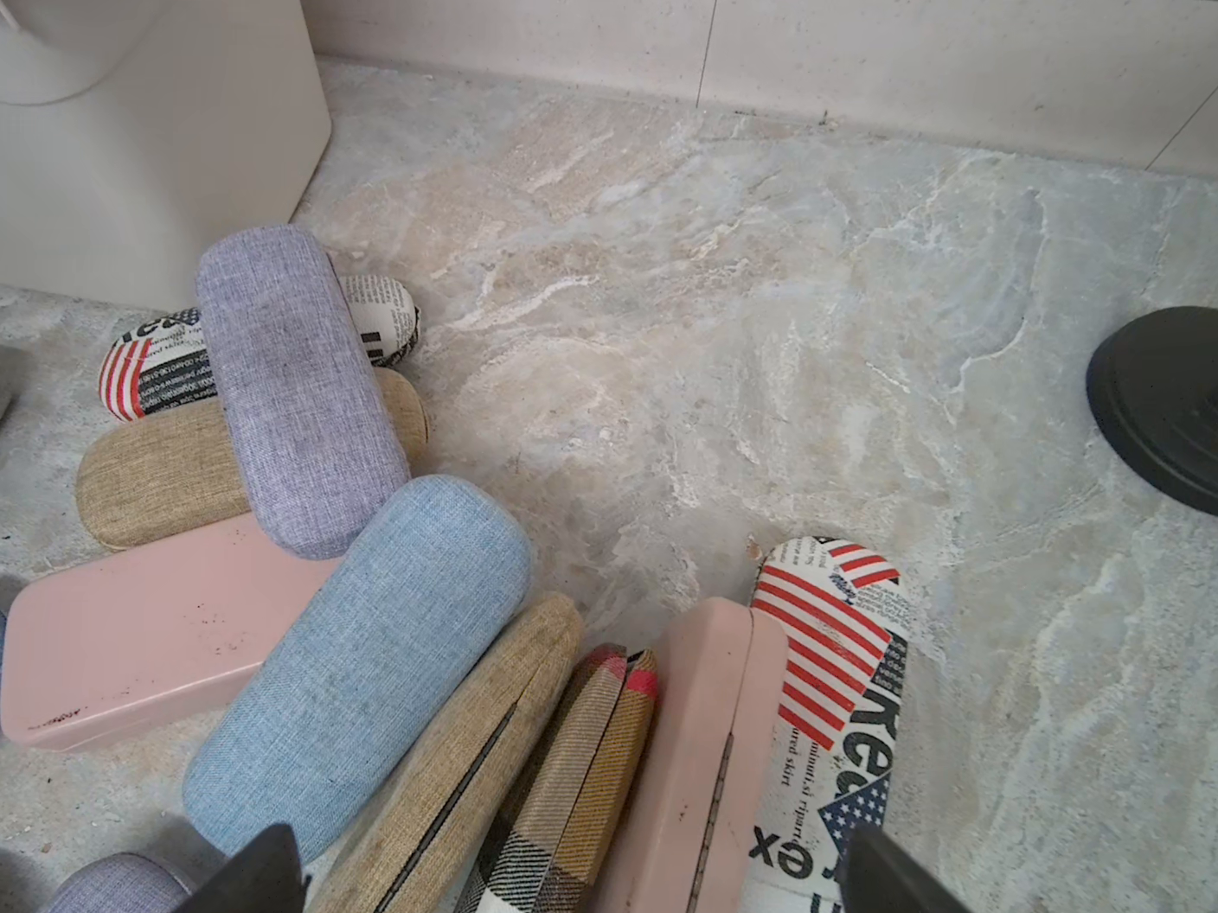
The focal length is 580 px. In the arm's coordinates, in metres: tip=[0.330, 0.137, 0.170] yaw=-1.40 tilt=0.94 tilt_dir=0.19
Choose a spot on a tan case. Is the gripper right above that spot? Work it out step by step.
Tan case: pixel (442, 777)
Where the gripper would land: (574, 846)
Gap right in the picture: about -0.043 m
Gap up in the picture: about 0.019 m
Picture right, in the arm's axes = (cos(yaw), sin(yaw)) = (cos(-1.40), sin(-1.40)) = (0.170, -0.985)
Picture up, in the arm's axes = (-sin(yaw), cos(yaw)) = (0.985, 0.170)
Move = gap right * picture right + gap up * picture up = -0.043 * (0.170, -0.985) + 0.019 * (0.985, 0.170) = (0.011, 0.046) m
Goal = tip + move = (0.330, 0.137) + (0.011, 0.046) = (0.341, 0.183) m
Distance to move = sqrt(0.011^2 + 0.046^2) = 0.047 m
Lined up (within 0.02 m)? 0.047 >= 0.02, so no
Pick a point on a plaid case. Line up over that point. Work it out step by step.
Plaid case: pixel (548, 822)
Where the gripper would land: (574, 846)
Gap right in the picture: about -0.008 m
Gap up in the picture: about 0.006 m
Picture right, in the arm's axes = (cos(yaw), sin(yaw)) = (cos(-1.40), sin(-1.40)) = (0.170, -0.985)
Picture up, in the arm's axes = (-sin(yaw), cos(yaw)) = (0.985, 0.170)
Move = gap right * picture right + gap up * picture up = -0.008 * (0.170, -0.985) + 0.006 * (0.985, 0.170) = (0.005, 0.009) m
Goal = tip + move = (0.330, 0.137) + (0.005, 0.009) = (0.335, 0.146) m
Distance to move = sqrt(0.005^2 + 0.009^2) = 0.010 m
Lined up before moving (within 0.02 m)? 0.010 < 0.02, so yes
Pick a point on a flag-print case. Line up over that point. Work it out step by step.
Flag-print case: pixel (827, 686)
Where the gripper would land: (574, 846)
Gap right in the picture: about 0.097 m
Gap up in the picture: about 0.050 m
Picture right, in the arm's axes = (cos(yaw), sin(yaw)) = (cos(-1.40), sin(-1.40)) = (0.170, -0.985)
Picture up, in the arm's axes = (-sin(yaw), cos(yaw)) = (0.985, 0.170)
Move = gap right * picture right + gap up * picture up = 0.097 * (0.170, -0.985) + 0.050 * (0.985, 0.170) = (0.066, -0.087) m
Goal = tip + move = (0.330, 0.137) + (0.066, -0.087) = (0.396, 0.050) m
Distance to move = sqrt(0.066^2 + (-0.087)^2) = 0.109 m
Lined up before moving (within 0.02 m)? 0.109 >= 0.02, so no
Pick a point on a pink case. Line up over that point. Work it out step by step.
Pink case: pixel (693, 777)
Where the gripper would land: (574, 846)
Gap right in the picture: about 0.037 m
Gap up in the picture: about 0.018 m
Picture right, in the arm's axes = (cos(yaw), sin(yaw)) = (cos(-1.40), sin(-1.40)) = (0.170, -0.985)
Picture up, in the arm's axes = (-sin(yaw), cos(yaw)) = (0.985, 0.170)
Move = gap right * picture right + gap up * picture up = 0.037 * (0.170, -0.985) + 0.018 * (0.985, 0.170) = (0.024, -0.033) m
Goal = tip + move = (0.330, 0.137) + (0.024, -0.033) = (0.354, 0.104) m
Distance to move = sqrt(0.024^2 + (-0.033)^2) = 0.041 m
Lined up before moving (within 0.02 m)? 0.041 >= 0.02, so no
